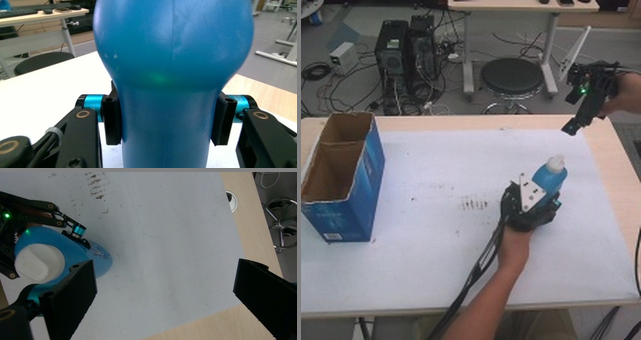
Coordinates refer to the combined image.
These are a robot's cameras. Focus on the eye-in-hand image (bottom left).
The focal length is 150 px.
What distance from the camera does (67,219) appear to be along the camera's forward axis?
0.647ft

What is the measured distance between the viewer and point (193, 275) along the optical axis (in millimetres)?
331

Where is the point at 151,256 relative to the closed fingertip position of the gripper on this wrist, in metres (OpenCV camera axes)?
(-0.002, -0.004, 0.212)

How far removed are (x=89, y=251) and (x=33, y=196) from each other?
0.737 ft

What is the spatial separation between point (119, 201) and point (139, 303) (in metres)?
0.220

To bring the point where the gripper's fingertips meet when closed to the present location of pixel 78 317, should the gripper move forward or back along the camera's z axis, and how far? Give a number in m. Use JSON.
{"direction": "back", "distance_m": 0.033}

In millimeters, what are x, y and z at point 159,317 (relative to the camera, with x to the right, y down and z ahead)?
(24, 133, 325)

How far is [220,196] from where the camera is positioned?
1.101 feet

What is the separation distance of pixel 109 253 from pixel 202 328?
273mm

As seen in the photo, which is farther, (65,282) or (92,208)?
(92,208)

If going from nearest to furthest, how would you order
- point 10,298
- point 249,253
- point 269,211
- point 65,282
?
point 65,282 < point 10,298 < point 249,253 < point 269,211

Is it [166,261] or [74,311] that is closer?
[74,311]

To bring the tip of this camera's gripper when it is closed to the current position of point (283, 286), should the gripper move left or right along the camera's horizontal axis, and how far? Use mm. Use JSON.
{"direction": "right", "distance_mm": 49}

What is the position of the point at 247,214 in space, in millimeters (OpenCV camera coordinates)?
(238, -100, 363)

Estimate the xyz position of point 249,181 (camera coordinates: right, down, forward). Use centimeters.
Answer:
(24.4, -17.9, 36.3)

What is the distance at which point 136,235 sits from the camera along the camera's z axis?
0.322 meters

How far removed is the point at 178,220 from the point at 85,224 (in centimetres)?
19.8

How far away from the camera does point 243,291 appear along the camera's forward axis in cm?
9.1

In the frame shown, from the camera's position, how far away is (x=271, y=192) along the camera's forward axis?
1.052m

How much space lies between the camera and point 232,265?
33.7 cm

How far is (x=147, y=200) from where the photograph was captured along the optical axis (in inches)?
12.76

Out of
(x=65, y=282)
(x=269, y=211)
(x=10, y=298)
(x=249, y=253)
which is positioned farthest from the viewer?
(x=269, y=211)

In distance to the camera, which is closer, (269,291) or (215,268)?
(269,291)

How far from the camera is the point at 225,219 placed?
336 millimetres

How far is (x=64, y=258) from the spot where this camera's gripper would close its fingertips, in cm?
8.8

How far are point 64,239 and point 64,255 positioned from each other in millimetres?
19

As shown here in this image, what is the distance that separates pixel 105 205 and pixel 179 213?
0.158 m
